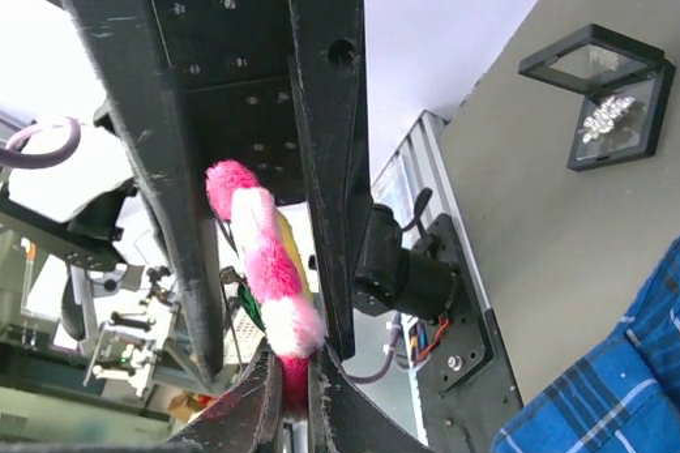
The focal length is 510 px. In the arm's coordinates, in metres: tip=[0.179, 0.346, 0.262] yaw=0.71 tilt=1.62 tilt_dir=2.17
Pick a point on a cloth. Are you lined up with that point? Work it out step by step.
Cloth: pixel (645, 398)
Going straight down, the gripper lands at: (300, 345)
Offset right in the picture ≈ -0.030 m (measured in the arm's xy plane; from this camera angle, the point appears right of the landing spot)
Offset up in the picture ≈ 0.068 m (measured in the arm's xy plane; from this camera angle, the point appears below the landing spot)
Picture right, in the arm's axes = (cos(yaw), sin(yaw)) = (cos(0.71), sin(0.71)) = (0.758, 0.652)
Picture up, in the arm's axes = (-sin(yaw), cos(yaw)) = (-0.652, 0.758)
Move = offset right * picture right + offset up * picture up = -0.030 * (0.758, 0.652) + 0.068 * (-0.652, 0.758) = (-0.067, 0.032) m
Goal = tip + move = (0.179, 0.346) + (-0.067, 0.032) = (0.112, 0.378) m
Length of the move = sqrt((-0.067)^2 + 0.032^2) = 0.074 m
Lined up (within 0.02 m)? 0.074 >= 0.02, so no
